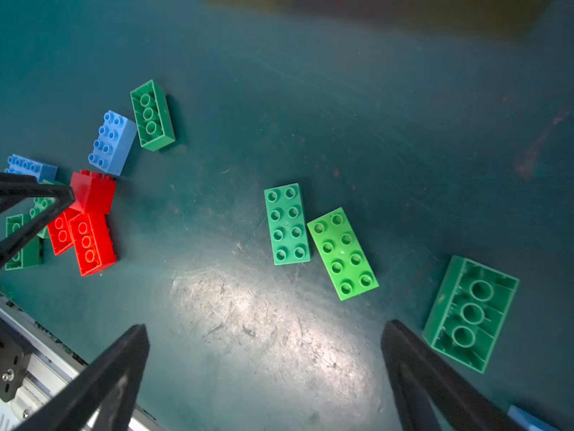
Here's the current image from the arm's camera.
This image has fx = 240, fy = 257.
Which vertical edge of the picture, right or left, is furthest from the small red studded plastic brick at <93, 186>?
Right
If the green brick at <471, 307> were moved slightly leftward in the frame, would it get farther from the light blue brick at <107, 157> in the image?
No
If the photo were rotated a quarter turn clockwise, would the small red studded plastic brick at <93, 186> end up nearer the bottom or top?
Top
Would a hand coming straight in from the left edge of the frame pass the green brick at <471, 307>'s horizontal position before reaching the light blue brick at <107, 157>'s?
No
If a second camera were placed far out along the first camera's view direction, facing back at it, which object would it see as closer, the green brick at <471, 307> or the small red studded plastic brick at <93, 186>?
The small red studded plastic brick
To focus on the light blue brick at <107, 157> instead of the green brick at <471, 307>, should a photographer set the lens farther or nearer?
Farther
